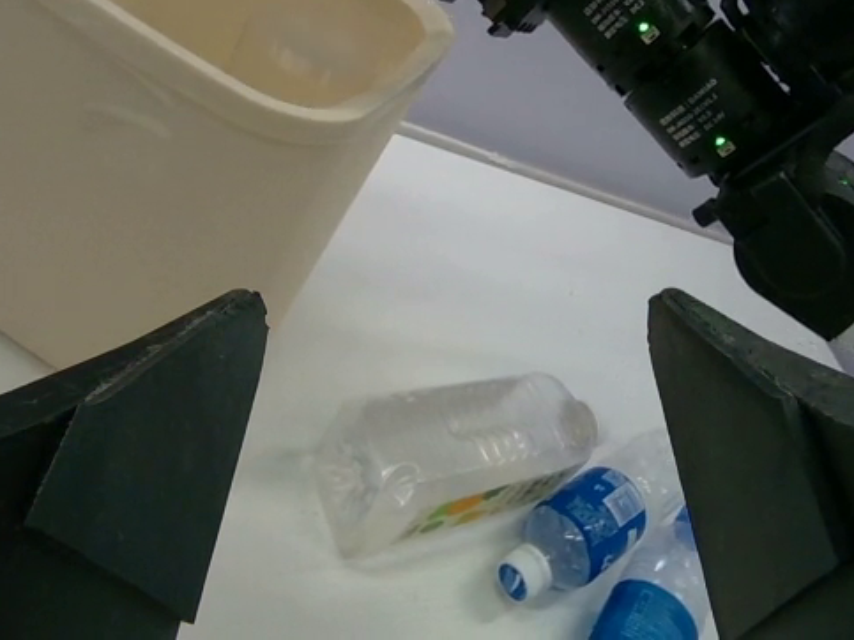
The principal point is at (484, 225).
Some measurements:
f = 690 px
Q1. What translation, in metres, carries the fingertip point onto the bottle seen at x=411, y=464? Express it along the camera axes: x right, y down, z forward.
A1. (-0.038, 0.126, 0.263)

